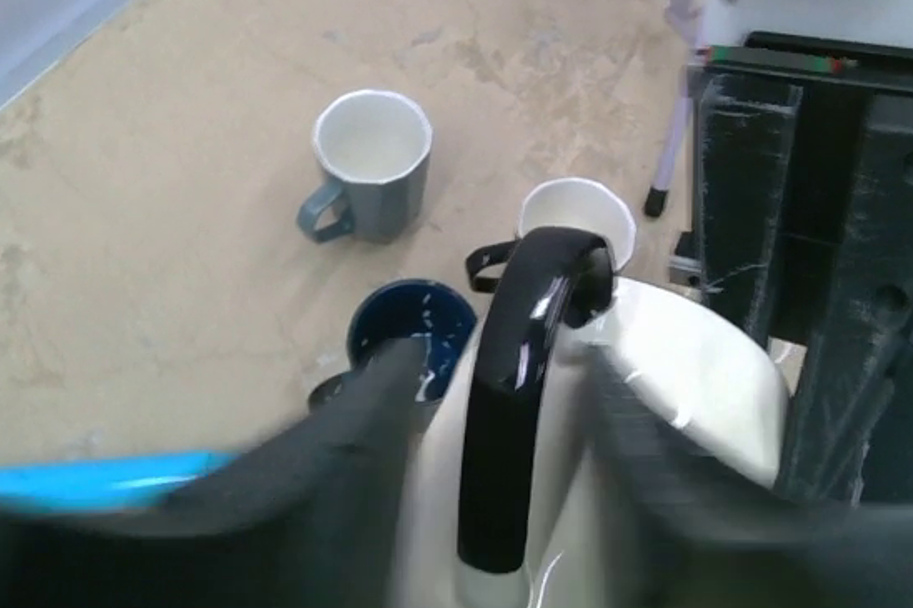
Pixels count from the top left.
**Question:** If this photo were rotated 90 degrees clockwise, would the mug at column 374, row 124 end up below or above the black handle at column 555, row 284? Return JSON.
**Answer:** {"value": "above"}

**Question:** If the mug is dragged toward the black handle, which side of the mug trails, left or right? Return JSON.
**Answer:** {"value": "left"}

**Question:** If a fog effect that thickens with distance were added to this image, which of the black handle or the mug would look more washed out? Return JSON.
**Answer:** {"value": "the mug"}

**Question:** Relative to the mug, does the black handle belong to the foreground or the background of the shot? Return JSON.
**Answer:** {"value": "the foreground"}

